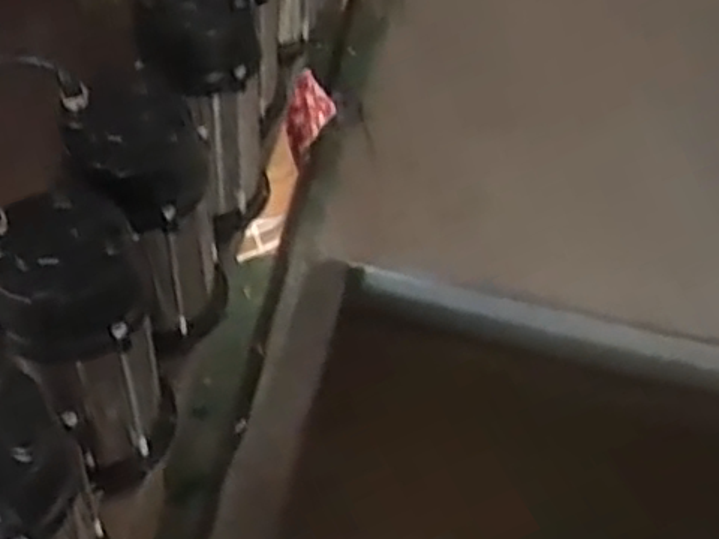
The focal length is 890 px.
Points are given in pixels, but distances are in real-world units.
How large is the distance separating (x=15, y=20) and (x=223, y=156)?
482mm

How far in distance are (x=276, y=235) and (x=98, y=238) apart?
1.309 meters

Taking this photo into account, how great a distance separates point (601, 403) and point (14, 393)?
67.8 centimetres

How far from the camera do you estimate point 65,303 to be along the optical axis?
1.921ft

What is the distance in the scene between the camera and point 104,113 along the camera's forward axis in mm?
739

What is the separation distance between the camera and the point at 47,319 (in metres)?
0.601

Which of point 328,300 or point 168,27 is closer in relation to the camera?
point 168,27

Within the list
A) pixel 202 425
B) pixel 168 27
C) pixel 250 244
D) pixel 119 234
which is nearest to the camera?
pixel 119 234

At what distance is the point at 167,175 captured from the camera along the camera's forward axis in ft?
2.329

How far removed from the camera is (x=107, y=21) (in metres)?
1.183

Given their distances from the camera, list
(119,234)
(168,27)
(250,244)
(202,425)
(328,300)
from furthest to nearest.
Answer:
(250,244), (202,425), (328,300), (168,27), (119,234)

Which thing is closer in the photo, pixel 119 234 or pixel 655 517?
pixel 119 234

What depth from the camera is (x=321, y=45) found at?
2314 millimetres

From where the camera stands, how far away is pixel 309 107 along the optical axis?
2.041 metres

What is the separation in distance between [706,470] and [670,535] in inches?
3.38

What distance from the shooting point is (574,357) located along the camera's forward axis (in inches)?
39.32

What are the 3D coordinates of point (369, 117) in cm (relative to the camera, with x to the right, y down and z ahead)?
(1.9, -40.6, 242.4)

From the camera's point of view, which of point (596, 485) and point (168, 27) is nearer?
point (168, 27)

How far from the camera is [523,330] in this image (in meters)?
0.989

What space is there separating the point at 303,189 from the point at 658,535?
3.744ft

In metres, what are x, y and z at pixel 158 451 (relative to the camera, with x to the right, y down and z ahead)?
(-0.185, 0.167, 0.798)

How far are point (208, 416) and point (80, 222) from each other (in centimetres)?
110.2

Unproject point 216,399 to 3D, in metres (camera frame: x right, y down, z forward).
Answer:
(-0.285, 0.257, 1.738)
